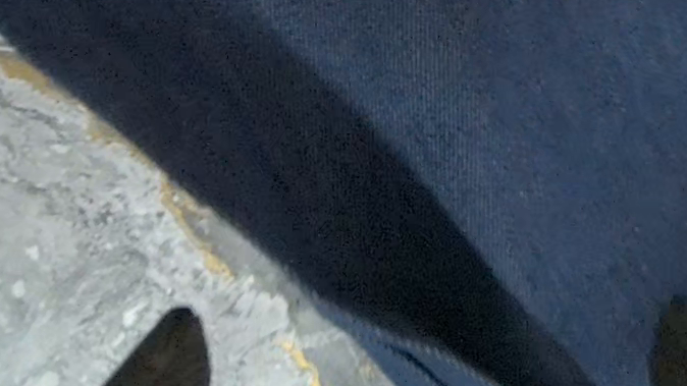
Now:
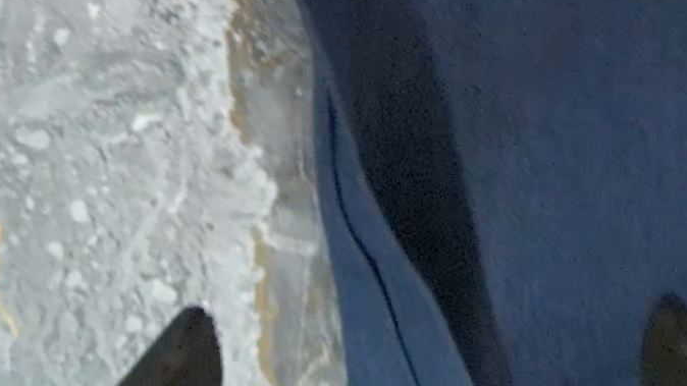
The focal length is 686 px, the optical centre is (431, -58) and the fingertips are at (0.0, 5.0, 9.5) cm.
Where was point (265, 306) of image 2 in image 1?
out of view
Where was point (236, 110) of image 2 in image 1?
[210, 258]
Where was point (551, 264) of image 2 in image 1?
[568, 234]
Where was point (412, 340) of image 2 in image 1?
[455, 385]
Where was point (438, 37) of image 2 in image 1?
[360, 93]
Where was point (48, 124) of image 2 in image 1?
[50, 364]
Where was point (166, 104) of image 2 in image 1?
[144, 289]
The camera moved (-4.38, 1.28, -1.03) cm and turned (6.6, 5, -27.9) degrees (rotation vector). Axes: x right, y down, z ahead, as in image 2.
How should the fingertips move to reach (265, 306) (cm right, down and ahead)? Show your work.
In image 1: out of view, so can't triangulate
Depth by eye: about 14.5 cm
Right of the camera: about -3.5 cm
Down from the camera: about 7.2 cm
Offset = (right, down, depth) - fingertips = (-3.5, 7.2, 14.5) - (0.0, 5.0, 9.5) = (-3.5, 2.2, 5.0) cm
Is that point where the fingertips would close? no
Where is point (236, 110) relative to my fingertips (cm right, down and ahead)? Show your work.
In image 1: (210, 258)
Lens distortion: small
Corrected for the turn = (210, 258) rotated by (-6.6, -5, 27.9) degrees = (-26, 199)
Parallax in x = -26 - 236 = -262 px
Pixels from centre = -26 - 431 = -457 px
Depth = (focal length * move right - pixels from centre * move ahead) / parallax = (686 * (-4.38) - (-457) * (-1.03)) / (-262) = (-3004.68 - 470.71) / (-262) = -3475.39 / (-262) = 13.3 cm
Right of the camera: about -3.7 cm
Down from the camera: about 3.0 cm
Offset = (right, down, depth) - fingertips = (-3.7, 3.0, 13.3) - (0.0, 5.0, 9.5) = (-3.7, -2.0, 3.8) cm
Is that point where the fingertips would close? no
